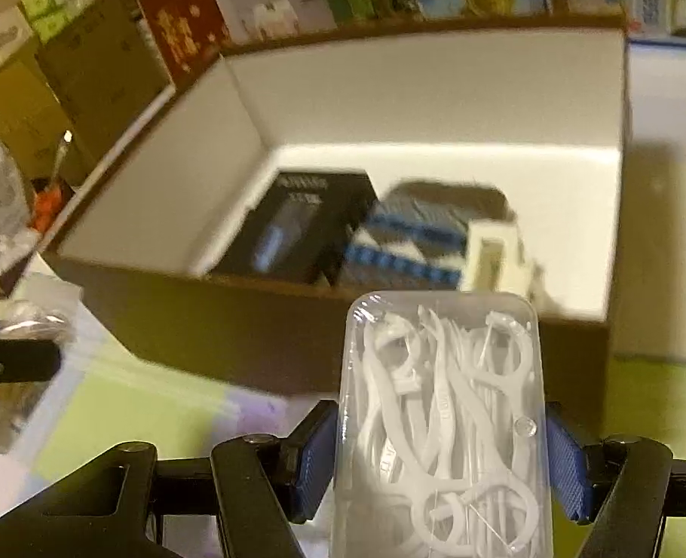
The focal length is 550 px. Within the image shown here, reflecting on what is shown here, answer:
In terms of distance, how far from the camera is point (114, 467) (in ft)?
0.272

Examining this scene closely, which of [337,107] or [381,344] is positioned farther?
[337,107]

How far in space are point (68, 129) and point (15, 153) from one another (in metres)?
0.187

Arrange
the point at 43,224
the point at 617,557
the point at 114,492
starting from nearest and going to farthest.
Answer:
1. the point at 617,557
2. the point at 114,492
3. the point at 43,224

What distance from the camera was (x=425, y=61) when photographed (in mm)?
384

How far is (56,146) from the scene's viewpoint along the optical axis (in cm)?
114.9

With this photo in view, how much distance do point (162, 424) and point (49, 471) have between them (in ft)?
0.358

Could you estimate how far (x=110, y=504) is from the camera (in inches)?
3.03

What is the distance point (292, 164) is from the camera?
491 millimetres

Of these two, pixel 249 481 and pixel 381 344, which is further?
pixel 381 344

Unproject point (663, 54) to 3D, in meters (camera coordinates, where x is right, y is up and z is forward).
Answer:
(0.296, 0.217, 0.440)

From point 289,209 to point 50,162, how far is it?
1.054m

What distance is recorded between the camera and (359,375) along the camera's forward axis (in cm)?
13.3

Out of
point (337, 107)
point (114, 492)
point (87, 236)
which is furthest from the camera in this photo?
point (337, 107)

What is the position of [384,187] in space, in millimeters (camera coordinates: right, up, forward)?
(31, 70, 428)

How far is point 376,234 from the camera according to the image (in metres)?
0.362

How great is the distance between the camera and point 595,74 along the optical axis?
0.334 meters

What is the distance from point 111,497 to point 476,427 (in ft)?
0.258

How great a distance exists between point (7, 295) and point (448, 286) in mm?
1034

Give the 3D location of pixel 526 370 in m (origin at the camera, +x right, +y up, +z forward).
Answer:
(0.043, -0.022, 0.126)

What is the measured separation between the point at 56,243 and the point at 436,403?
0.305 meters

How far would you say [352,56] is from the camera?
0.407 metres

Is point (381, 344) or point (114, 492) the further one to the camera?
point (381, 344)
